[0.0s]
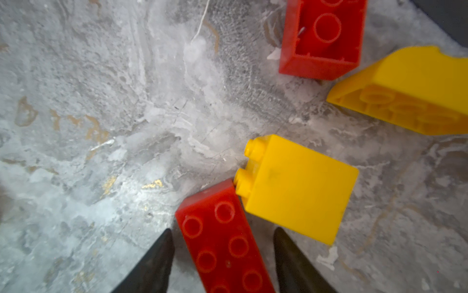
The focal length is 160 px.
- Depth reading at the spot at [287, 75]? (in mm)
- approx. 98 mm
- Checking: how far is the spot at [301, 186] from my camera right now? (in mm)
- approx. 67 mm
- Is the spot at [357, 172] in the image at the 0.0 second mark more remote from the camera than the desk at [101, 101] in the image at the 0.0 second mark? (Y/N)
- N
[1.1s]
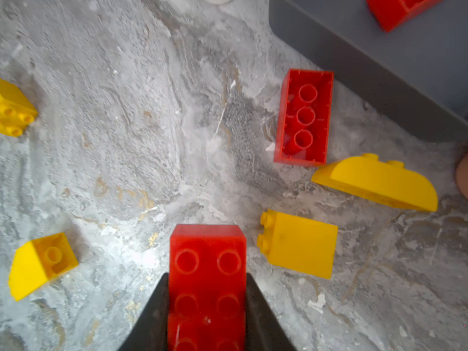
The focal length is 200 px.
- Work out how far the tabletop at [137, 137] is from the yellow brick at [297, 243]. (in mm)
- approx. 150 mm
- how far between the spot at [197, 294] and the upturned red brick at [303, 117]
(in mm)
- approx. 135 mm
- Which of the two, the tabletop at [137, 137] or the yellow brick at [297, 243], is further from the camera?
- the tabletop
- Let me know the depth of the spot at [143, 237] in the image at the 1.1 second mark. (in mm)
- approx. 160 mm
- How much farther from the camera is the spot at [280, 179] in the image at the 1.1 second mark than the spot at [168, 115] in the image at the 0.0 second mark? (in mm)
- 70 mm
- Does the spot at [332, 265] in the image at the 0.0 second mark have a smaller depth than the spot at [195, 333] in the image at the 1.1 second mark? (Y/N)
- N
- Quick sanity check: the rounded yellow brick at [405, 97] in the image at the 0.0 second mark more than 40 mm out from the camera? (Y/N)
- Y
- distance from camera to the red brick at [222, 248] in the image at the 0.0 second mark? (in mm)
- approx. 80 mm
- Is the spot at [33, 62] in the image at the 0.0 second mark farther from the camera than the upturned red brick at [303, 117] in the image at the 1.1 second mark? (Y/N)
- N
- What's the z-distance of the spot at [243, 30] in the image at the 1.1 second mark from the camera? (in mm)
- approx. 175 mm
